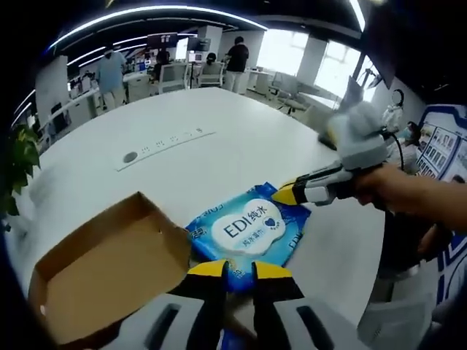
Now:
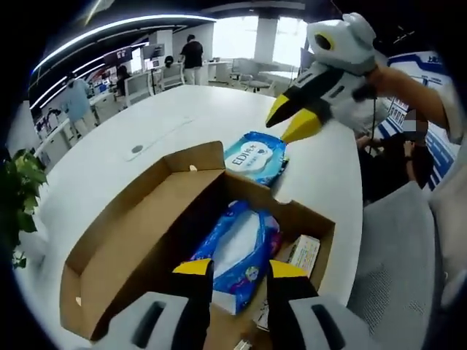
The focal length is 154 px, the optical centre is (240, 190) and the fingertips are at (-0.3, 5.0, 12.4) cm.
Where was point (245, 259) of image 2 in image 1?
out of view
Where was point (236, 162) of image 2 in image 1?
[229, 231]
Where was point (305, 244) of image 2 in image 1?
out of view
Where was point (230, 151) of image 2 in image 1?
[229, 207]
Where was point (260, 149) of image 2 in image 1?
[271, 217]
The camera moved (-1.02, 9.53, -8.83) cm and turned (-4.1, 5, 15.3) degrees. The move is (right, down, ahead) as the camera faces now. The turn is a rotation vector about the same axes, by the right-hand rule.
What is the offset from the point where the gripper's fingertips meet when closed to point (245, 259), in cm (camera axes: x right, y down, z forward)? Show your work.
Same point in image 1: out of view, so can't triangulate
Depth by eye ≈ 15.3 cm
Right of the camera ≈ 0.5 cm
Down from the camera ≈ 7.4 cm
Offset = (right, down, depth) - fingertips = (0.5, 7.4, 15.3) - (-0.3, 5.0, 12.4) = (0.8, 2.4, 2.9) cm
If I closed now, would that point be between the fingertips? no
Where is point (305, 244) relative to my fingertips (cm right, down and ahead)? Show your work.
Same point in image 1: out of view, so can't triangulate
Depth by eye ≈ 15.9 cm
Right of the camera ≈ 7.5 cm
Down from the camera ≈ 6.3 cm
Offset = (right, down, depth) - fingertips = (7.5, 6.3, 15.9) - (-0.3, 5.0, 12.4) = (7.8, 1.3, 3.5) cm
If I closed now, would that point be between the fingertips? no
